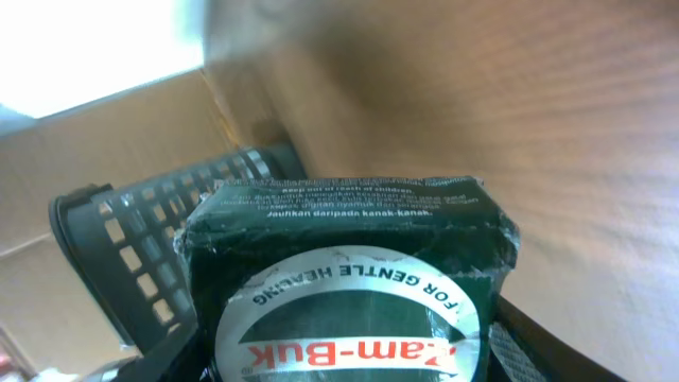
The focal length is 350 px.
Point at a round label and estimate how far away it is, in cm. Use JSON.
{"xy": [352, 307], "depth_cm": 6.6}
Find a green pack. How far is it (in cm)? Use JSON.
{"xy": [347, 270], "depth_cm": 6.4}
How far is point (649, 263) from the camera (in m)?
0.142
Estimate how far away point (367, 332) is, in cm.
6.8
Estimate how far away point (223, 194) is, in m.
0.076
